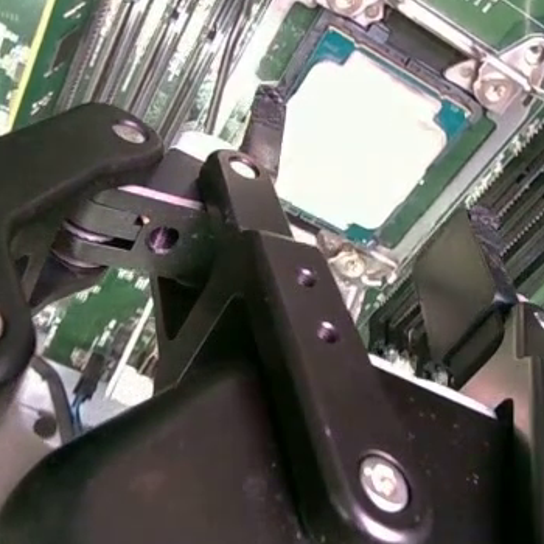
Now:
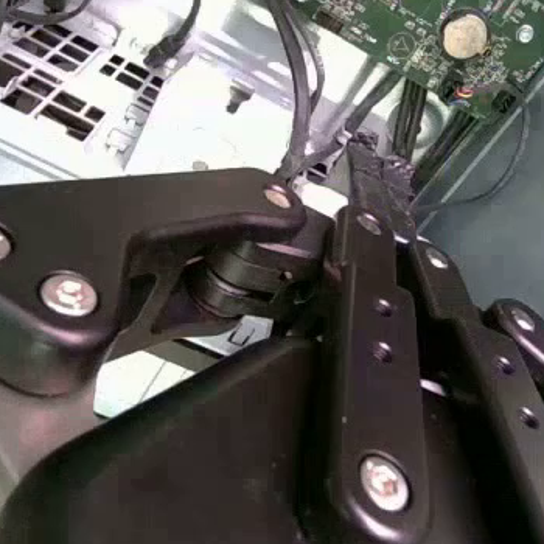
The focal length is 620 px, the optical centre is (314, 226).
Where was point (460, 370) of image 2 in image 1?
on the gripper
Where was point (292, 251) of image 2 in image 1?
moved
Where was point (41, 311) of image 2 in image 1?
on the gripper
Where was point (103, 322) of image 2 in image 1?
on the gripper
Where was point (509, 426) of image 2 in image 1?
on the gripper
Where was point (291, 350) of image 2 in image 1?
on the gripper
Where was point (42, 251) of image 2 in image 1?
on the gripper
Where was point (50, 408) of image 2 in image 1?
on the gripper
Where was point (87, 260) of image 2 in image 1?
on the gripper
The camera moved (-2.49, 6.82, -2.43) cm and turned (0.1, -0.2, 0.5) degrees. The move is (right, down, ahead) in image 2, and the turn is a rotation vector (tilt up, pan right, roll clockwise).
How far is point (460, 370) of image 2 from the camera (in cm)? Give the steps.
In image 1: it moves with the camera, so can't triangulate
Depth by eye: about 9.4 cm
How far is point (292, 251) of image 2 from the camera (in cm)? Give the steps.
In image 1: it moved, so can't triangulate
Depth by eye: about 11.1 cm
